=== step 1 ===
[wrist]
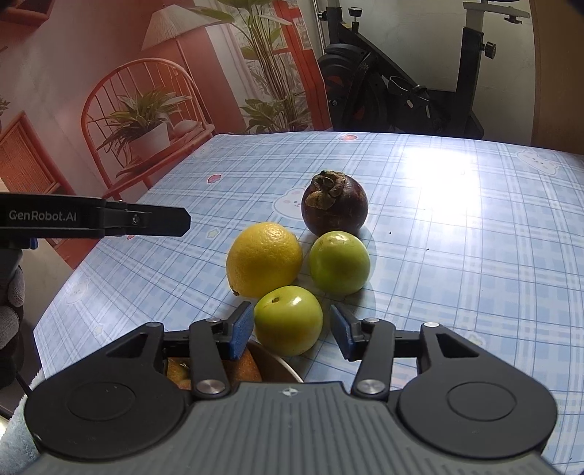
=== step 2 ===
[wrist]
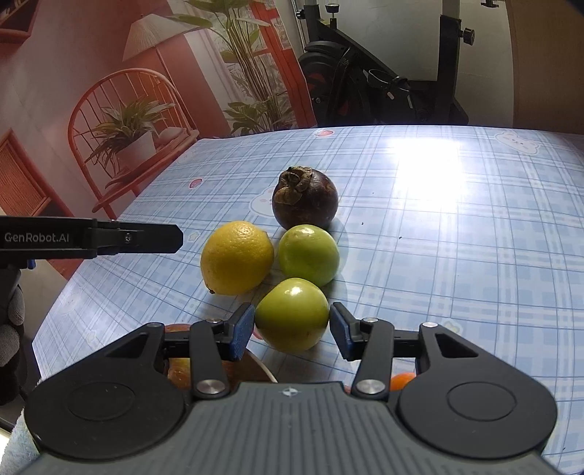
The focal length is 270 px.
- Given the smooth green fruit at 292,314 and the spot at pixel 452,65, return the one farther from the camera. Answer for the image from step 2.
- Looks like the spot at pixel 452,65.
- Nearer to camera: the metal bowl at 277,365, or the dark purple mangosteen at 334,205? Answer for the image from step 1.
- The metal bowl is nearer.
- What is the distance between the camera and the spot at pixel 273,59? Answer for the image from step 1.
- 86.1 cm, roughly.
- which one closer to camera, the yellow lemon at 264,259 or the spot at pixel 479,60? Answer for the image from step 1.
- The yellow lemon at 264,259 is closer to the camera.
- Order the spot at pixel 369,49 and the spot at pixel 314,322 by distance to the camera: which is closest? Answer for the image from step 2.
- That would be the spot at pixel 314,322.
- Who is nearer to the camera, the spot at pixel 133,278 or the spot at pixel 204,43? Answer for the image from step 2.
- The nearer one is the spot at pixel 133,278.
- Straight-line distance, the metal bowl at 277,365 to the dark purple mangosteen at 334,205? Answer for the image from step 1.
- I'd say 13.0 cm.
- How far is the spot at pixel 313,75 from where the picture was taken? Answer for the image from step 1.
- Maybe 96.7 cm.
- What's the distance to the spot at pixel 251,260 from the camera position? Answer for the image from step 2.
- The spot at pixel 251,260 sits about 20.2 cm away.
